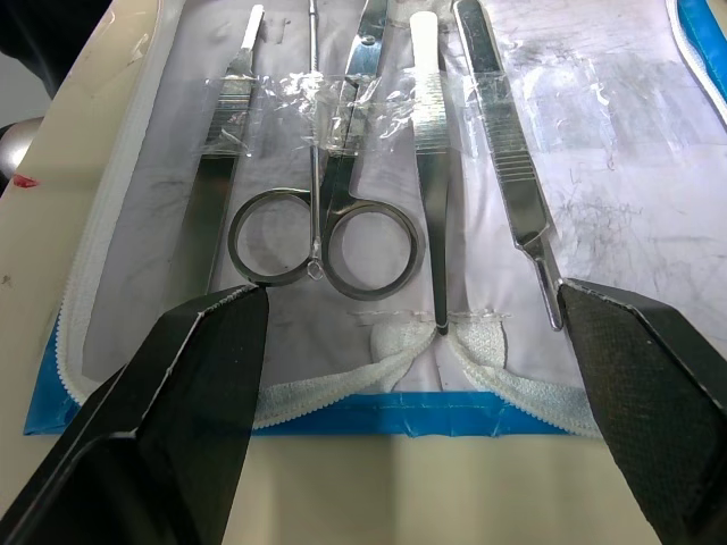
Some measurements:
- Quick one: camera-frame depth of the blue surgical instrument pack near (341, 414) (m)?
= 0.094
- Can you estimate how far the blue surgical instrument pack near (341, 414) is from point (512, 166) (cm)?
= 8.1
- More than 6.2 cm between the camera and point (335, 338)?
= Yes.
